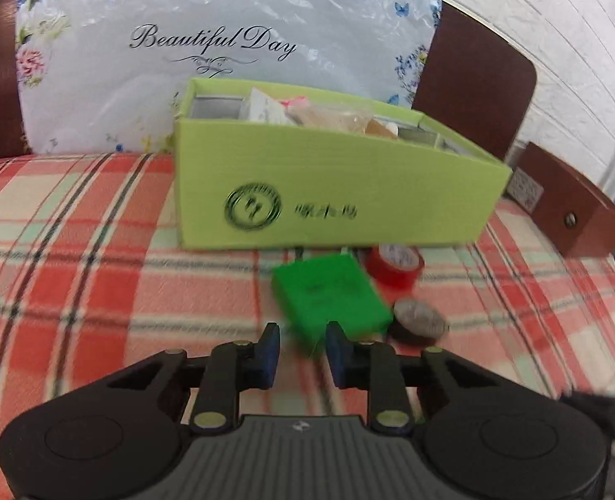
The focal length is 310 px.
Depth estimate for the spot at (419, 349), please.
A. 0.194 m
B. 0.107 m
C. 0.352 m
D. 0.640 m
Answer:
A
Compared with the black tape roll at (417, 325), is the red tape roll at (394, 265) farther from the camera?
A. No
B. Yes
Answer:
B
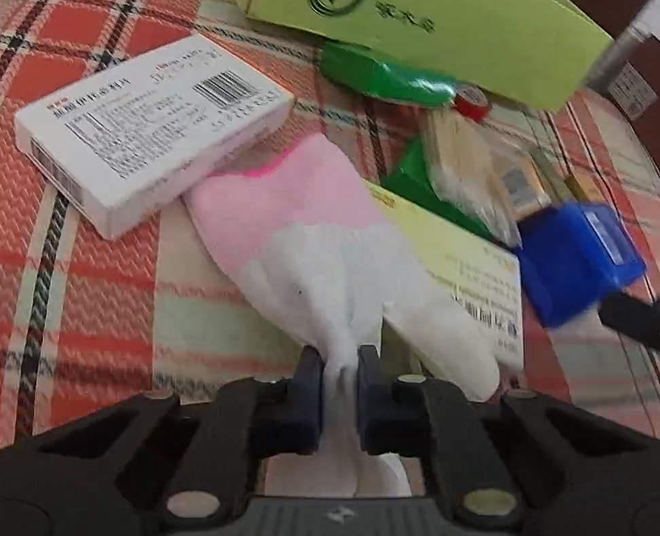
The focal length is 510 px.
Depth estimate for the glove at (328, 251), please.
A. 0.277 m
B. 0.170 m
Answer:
B
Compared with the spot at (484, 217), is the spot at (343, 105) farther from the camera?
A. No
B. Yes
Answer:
B
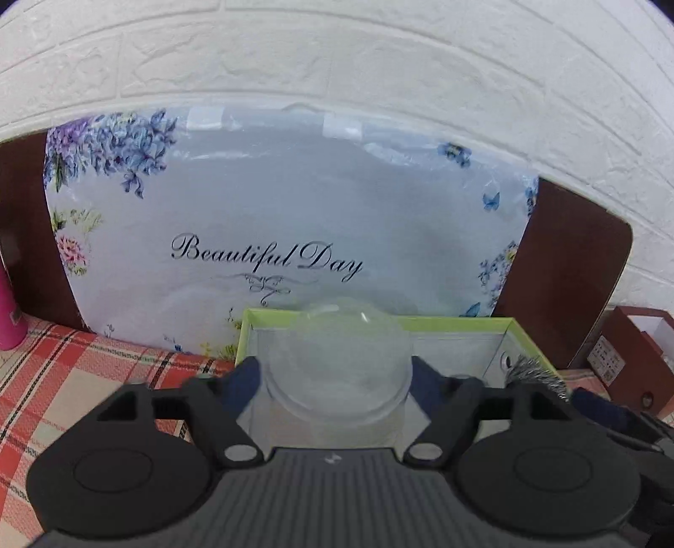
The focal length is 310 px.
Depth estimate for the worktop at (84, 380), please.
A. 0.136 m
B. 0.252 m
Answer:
B
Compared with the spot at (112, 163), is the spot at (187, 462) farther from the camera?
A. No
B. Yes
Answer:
A
